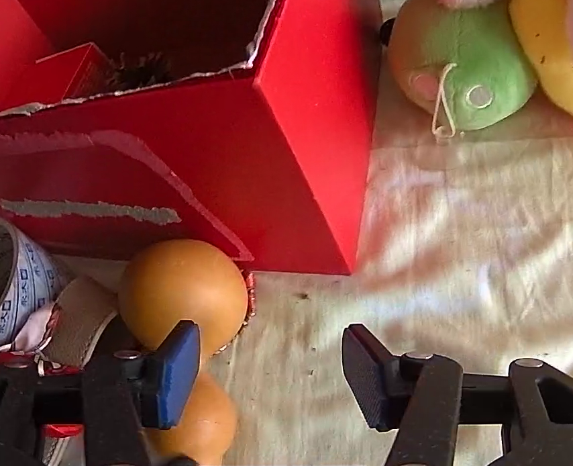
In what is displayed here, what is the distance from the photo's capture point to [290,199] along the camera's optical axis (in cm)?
19.3

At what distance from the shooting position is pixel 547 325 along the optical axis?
0.201 metres

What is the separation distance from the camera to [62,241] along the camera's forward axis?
28.8cm

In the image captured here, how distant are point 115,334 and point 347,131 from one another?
0.503 ft

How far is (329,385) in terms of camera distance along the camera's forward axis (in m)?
0.221

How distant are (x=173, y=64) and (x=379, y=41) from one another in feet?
0.557

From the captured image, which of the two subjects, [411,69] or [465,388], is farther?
[411,69]

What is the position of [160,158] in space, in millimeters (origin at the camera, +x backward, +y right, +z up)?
(-184, -48, 28)

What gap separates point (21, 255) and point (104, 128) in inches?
4.70

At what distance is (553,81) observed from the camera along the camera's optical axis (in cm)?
20.9

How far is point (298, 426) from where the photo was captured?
21.5cm

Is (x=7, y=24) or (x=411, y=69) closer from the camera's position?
(x=411, y=69)

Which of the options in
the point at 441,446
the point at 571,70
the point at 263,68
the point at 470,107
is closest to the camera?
the point at 441,446

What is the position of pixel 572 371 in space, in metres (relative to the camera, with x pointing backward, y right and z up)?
(-0.186, 0.124, -0.061)

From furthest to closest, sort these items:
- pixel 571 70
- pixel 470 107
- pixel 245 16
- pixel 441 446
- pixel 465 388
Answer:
pixel 245 16 > pixel 470 107 > pixel 571 70 > pixel 465 388 > pixel 441 446

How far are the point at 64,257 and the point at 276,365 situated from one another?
0.560 ft

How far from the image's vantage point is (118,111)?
0.162 metres

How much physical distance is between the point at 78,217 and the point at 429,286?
0.181 meters

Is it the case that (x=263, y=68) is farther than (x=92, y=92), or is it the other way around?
(x=92, y=92)

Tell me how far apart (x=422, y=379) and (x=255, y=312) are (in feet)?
0.558

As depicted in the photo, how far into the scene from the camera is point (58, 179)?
8.44 inches

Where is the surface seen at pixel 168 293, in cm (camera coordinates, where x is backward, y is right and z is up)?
(-20.9, -5.0, -2.6)

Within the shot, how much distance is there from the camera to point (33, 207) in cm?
25.0
